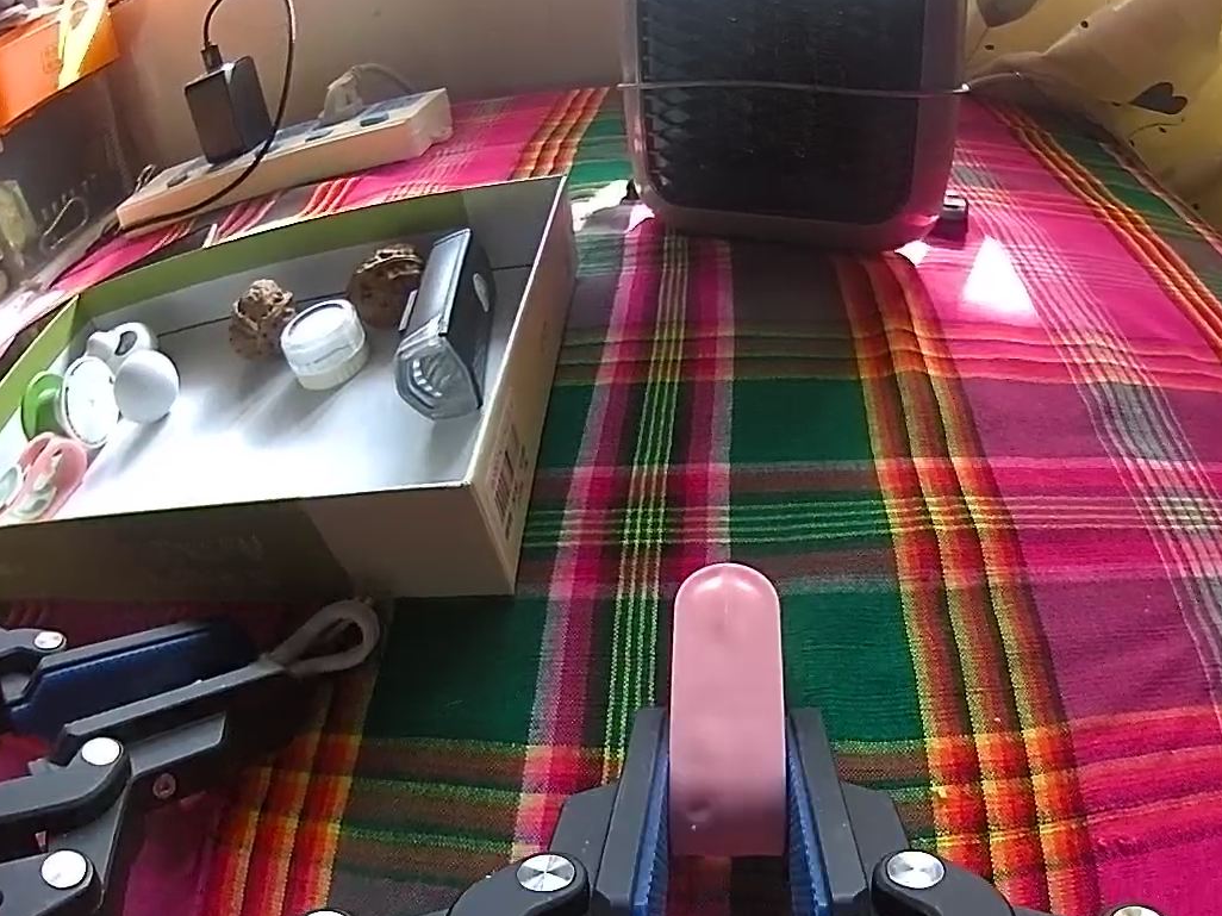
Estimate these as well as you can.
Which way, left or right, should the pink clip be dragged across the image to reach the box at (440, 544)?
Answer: Left
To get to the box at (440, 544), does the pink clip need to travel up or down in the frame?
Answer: Up
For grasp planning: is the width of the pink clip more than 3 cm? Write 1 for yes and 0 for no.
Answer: 0
